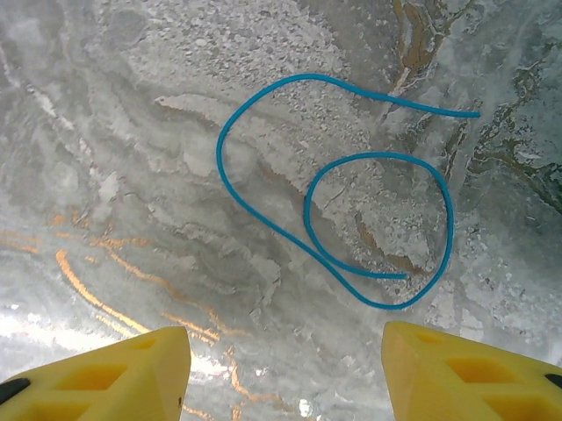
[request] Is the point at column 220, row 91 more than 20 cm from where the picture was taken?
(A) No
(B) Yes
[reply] A
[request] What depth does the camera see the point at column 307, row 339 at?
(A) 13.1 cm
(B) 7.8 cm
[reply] A
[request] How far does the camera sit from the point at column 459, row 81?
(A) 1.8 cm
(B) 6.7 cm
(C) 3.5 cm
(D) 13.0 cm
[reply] D
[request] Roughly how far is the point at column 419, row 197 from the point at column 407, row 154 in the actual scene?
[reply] 1.7 cm
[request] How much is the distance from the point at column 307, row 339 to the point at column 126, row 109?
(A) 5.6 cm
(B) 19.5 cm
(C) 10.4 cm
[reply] C
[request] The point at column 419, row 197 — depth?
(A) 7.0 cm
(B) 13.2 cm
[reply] B
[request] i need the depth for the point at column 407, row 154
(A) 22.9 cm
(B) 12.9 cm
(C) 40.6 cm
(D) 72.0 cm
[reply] B
